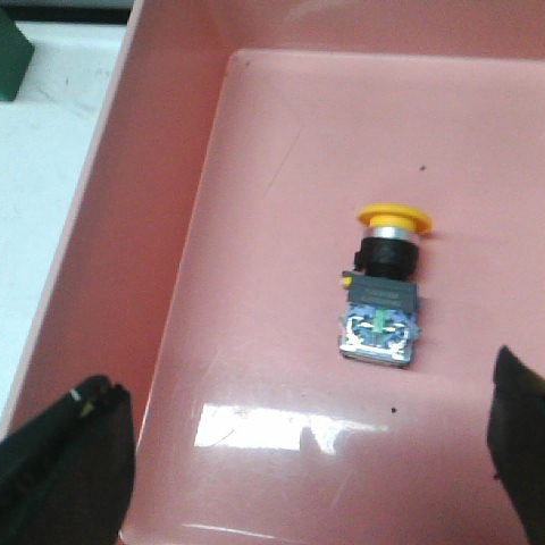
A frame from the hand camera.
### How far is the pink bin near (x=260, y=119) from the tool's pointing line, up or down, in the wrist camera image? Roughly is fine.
3 cm up

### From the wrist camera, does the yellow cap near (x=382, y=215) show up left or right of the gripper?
Right

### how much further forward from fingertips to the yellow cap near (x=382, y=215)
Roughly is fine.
18 cm

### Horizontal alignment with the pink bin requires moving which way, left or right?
Left

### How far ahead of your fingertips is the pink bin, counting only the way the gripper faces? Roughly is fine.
27 cm

